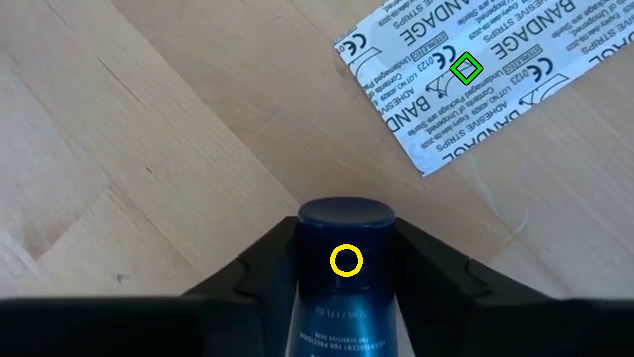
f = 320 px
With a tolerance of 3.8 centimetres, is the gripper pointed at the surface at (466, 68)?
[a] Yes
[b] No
b
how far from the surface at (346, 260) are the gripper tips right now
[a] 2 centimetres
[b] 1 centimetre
a
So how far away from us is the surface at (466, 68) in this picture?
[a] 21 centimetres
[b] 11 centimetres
b
